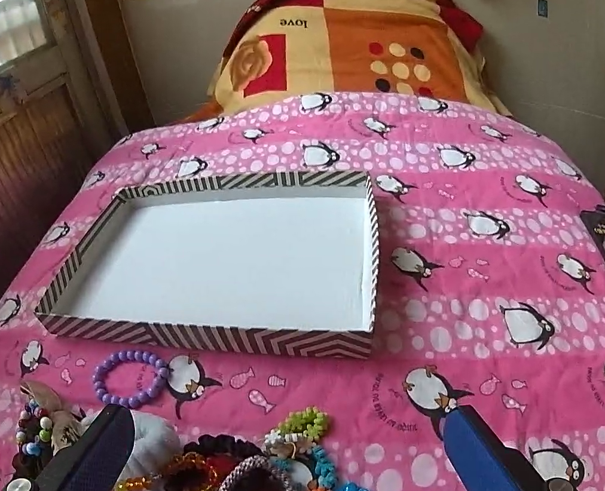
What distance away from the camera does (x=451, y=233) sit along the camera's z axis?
377 mm

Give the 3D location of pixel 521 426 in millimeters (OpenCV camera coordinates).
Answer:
(162, 123, 209)

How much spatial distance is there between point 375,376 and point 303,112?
1.487 feet

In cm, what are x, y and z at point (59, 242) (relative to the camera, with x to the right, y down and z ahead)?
(-33.7, -1.6, 43.6)

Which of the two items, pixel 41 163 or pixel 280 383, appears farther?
pixel 41 163

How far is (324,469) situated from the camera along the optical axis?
201 mm

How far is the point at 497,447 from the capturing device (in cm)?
7.6

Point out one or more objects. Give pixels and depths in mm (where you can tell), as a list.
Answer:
- striped shallow box (208,337): 271 mm
- folded orange blanket (352,42): 638 mm
- purple bead bracelet (132,377)

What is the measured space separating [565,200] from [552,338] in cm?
24.1

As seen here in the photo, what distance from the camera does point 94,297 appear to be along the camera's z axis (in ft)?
1.158

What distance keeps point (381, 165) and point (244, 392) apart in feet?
1.156

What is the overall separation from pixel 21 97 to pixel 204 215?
487 mm

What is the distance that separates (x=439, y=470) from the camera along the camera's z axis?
19.7 cm

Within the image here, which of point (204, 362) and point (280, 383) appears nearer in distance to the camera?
point (280, 383)

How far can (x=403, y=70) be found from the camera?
0.614m

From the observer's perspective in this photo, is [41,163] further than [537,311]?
Yes

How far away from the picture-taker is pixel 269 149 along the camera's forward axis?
536 millimetres

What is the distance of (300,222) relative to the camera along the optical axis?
409 mm
